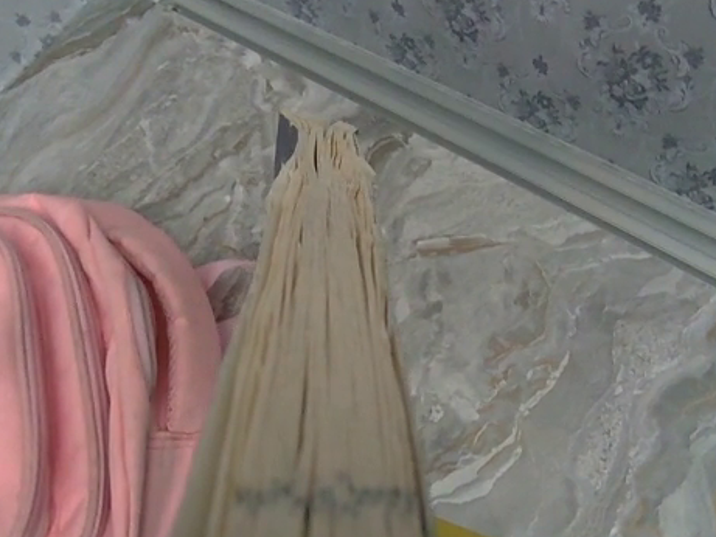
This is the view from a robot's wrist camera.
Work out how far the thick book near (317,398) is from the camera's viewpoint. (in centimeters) 6.5 cm
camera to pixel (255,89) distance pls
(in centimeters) 46.3 cm
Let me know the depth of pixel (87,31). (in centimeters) 54.5 cm
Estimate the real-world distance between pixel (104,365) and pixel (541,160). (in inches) 11.5 in
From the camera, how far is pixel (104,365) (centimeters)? 31.0 cm
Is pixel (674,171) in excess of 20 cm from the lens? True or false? True
